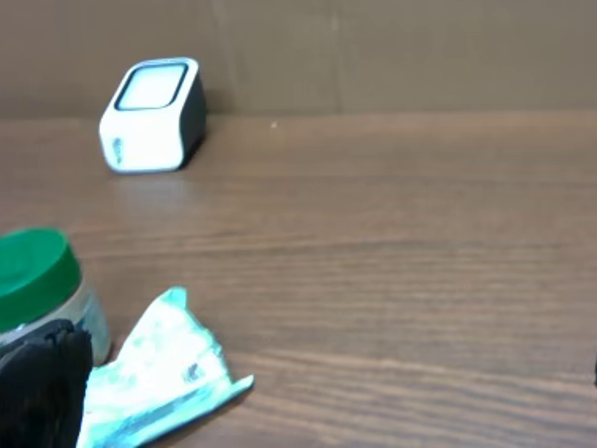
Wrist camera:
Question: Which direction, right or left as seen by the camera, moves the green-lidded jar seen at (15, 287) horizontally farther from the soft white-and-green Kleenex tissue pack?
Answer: Left.

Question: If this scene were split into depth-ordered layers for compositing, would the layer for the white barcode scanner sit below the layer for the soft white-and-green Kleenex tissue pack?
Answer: Yes.

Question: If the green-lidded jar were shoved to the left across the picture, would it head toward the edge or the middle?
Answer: The edge.

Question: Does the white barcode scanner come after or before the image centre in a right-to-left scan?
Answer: After.

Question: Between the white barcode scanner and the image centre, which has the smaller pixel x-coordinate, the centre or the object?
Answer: The object.

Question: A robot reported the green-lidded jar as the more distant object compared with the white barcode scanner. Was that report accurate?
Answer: No.

